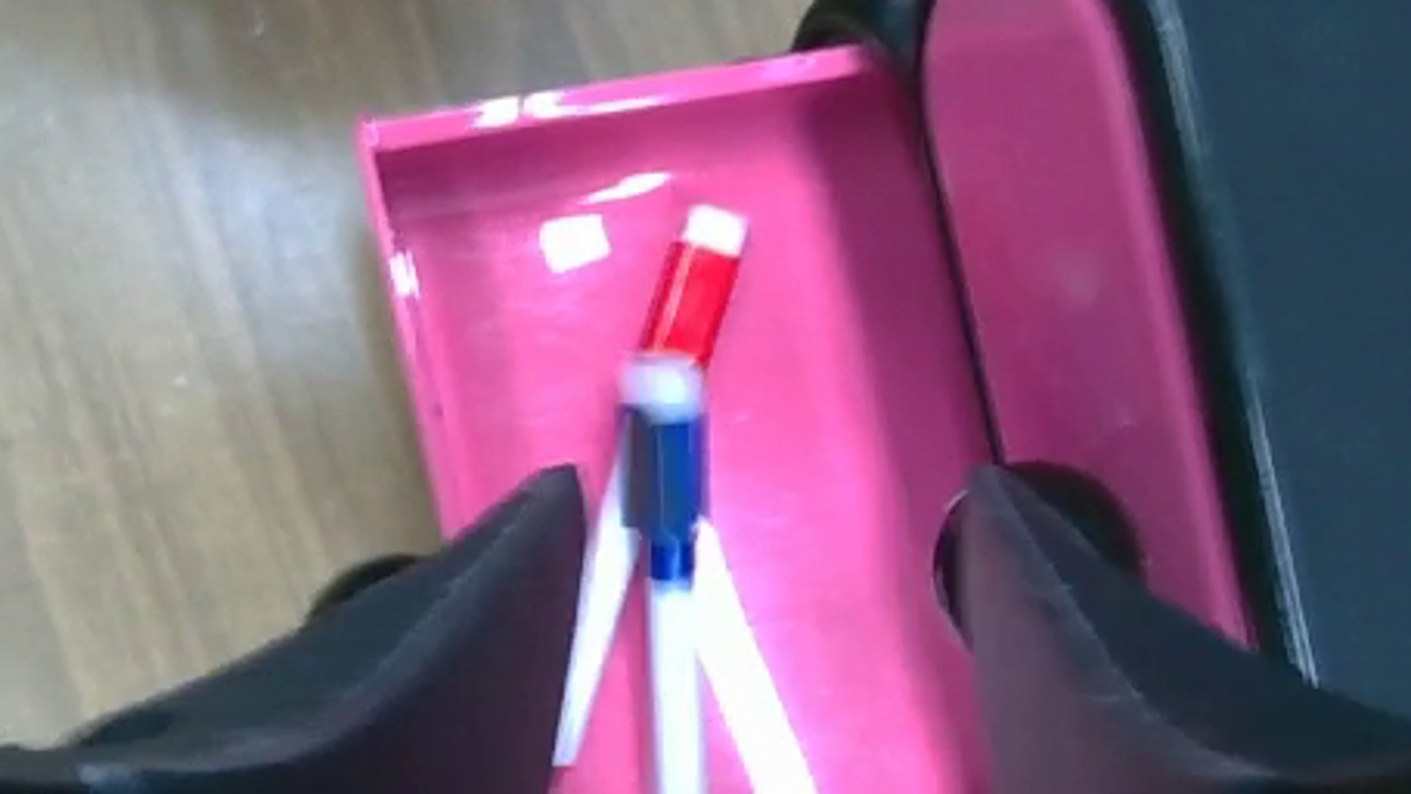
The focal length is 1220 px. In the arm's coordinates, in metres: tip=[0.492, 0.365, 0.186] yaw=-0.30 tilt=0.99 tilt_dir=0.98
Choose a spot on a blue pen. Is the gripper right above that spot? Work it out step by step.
Blue pen: pixel (665, 383)
Where the gripper would land: (619, 471)
Offset right in the picture ~ 0.007 m
Offset up in the picture ~ 0.015 m
Picture right, in the arm's axes = (cos(yaw), sin(yaw)) = (cos(-0.30), sin(-0.30)) = (0.955, -0.296)
Picture up, in the arm's axes = (-sin(yaw), cos(yaw)) = (0.296, 0.955)
Move = offset right * picture right + offset up * picture up = 0.007 * (0.955, -0.296) + 0.015 * (0.296, 0.955) = (0.011, 0.012) m
New position = tip + move = (0.492, 0.365) + (0.011, 0.012) = (0.503, 0.377) m
Length of the move = sqrt(0.011**2 + 0.012**2) = 0.016 m
Lined up (within 0.02 m)? 0.016 < 0.02, so yes
